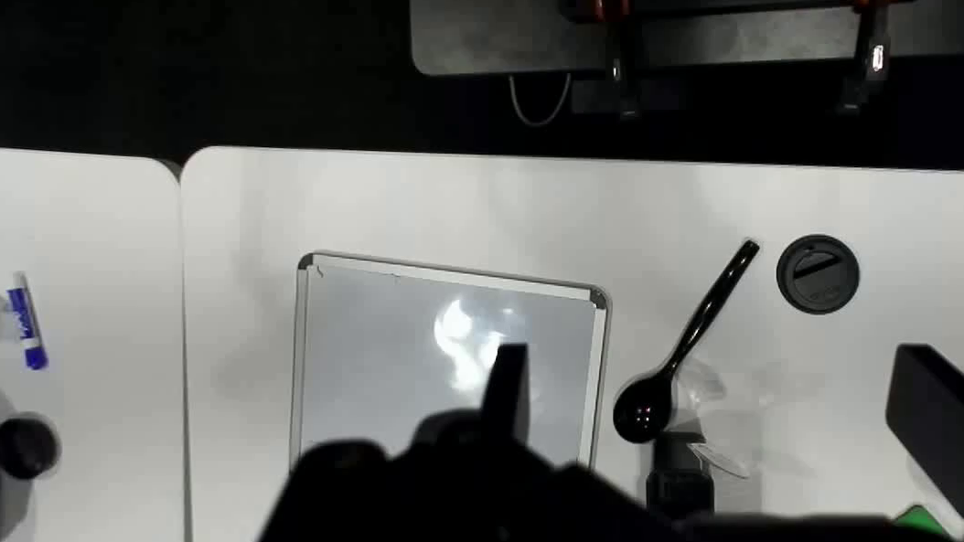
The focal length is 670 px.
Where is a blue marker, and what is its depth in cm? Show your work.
Pixel: (21, 298)
Edge pixels: (13, 274), (39, 369)
Size in the image = sqrt((39 - 13)^2 + (369 - 274)^2) = 98 px
Real size: about 12.0 cm
Distance = focal length * real size / size in the image = 670 * 12.0 / 98 = 82.0 cm
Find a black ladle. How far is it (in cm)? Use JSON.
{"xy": [643, 409], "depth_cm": 71.3}
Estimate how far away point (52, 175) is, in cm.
79.4
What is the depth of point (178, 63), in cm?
174.7
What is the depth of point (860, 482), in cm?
70.3
